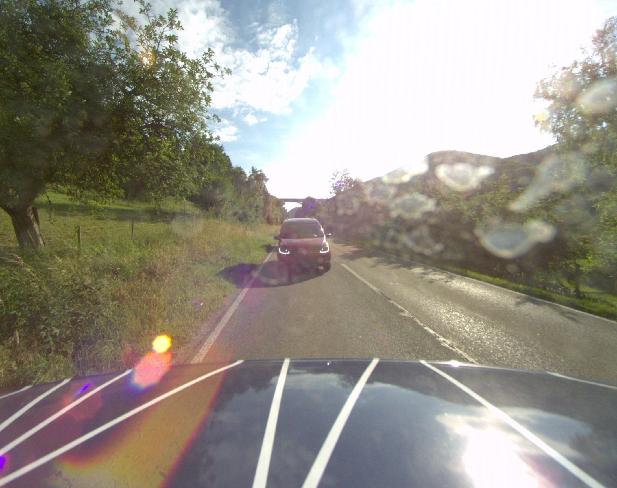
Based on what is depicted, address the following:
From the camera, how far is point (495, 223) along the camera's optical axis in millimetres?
12095

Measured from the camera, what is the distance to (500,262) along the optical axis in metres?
11.6

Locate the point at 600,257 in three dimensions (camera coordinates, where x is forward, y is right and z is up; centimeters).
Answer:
(1348, 1342, -55)

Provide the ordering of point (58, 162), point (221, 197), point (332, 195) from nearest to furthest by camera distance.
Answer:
point (58, 162) → point (221, 197) → point (332, 195)

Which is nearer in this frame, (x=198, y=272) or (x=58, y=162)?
(x=58, y=162)

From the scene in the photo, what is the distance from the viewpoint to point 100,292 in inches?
170

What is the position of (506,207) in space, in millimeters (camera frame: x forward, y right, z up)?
(13604, 9536, 1799)

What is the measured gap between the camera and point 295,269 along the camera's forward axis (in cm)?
803

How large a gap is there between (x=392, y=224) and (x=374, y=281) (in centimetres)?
1175

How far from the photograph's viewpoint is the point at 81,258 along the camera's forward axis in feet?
21.5

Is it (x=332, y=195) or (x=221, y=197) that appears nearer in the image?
(x=221, y=197)

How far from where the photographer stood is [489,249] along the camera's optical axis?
1166 centimetres

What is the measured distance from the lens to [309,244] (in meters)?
8.78

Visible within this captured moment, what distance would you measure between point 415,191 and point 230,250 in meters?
13.6

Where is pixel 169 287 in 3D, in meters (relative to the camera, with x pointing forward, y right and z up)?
(6.19, -3.39, -1.06)

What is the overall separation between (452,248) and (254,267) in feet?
33.7

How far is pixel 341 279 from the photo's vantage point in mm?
7866

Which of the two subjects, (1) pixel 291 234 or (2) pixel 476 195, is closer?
(1) pixel 291 234

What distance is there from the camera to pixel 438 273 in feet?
30.1

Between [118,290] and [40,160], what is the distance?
9.36ft

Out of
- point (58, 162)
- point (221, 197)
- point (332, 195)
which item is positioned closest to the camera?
point (58, 162)

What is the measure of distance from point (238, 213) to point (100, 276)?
75.8ft

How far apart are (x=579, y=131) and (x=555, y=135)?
2.87 ft
